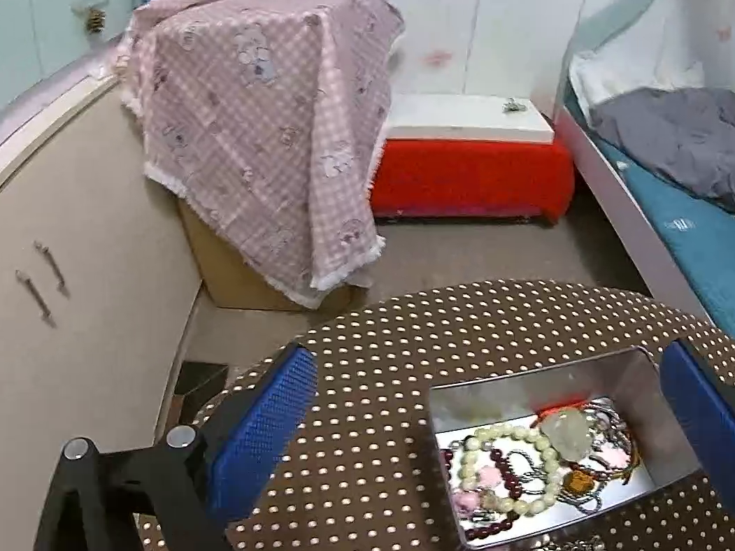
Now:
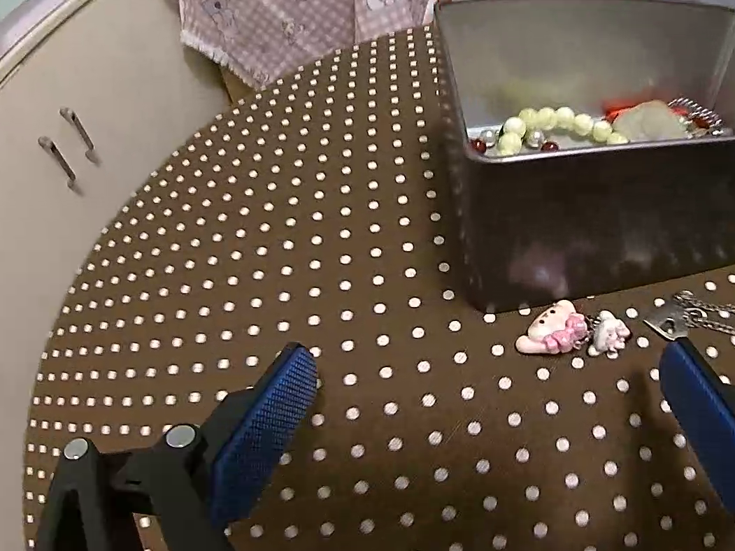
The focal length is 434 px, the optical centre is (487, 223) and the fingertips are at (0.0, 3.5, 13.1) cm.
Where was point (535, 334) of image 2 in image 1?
out of view
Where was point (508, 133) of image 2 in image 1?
[469, 451]
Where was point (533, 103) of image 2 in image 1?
[485, 416]
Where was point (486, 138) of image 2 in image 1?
[454, 449]
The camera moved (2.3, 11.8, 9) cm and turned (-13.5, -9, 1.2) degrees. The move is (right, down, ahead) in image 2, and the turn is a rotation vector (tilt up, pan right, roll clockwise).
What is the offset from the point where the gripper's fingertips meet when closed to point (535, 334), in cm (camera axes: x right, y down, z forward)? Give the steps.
Match in image 1: out of view, so can't triangulate
Estimated depth ≈ 13.1 cm
Right of the camera = (x − centre x) × depth ÷ focal length = (535 − 487) × 13.1 ÷ 434 = 1.4 cm
Down from the camera = (y − centre y) × depth ÷ focal length = (334 − 223) × 13.1 ÷ 434 = 3.4 cm
Offset = (right, down, depth) − fingertips = (1.4, 3.4, 13.1) − (0.0, 3.5, 13.1) = (1.4, -0.1, 0.0) cm
If I closed now, would that point be between the fingertips? yes
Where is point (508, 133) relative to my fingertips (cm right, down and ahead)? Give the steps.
Match in image 1: (469, 451)
Lens distortion: too large to triangulate
Estimated depth ≈ 18.0 cm
Right of the camera = (x − centre x) × depth ÷ focal length = (508 − 487) × 18.0 ÷ 434 = 0.9 cm
Down from the camera = (y − centre y) × depth ÷ focal length = (133 − 223) × 18.0 ÷ 434 = -3.7 cm
Offset = (right, down, depth) − fingertips = (0.9, -3.7, 18.0) − (0.0, 3.5, 13.1) = (0.9, -7.2, 4.9) cm
If I closed now, would that point be between the fingertips? no
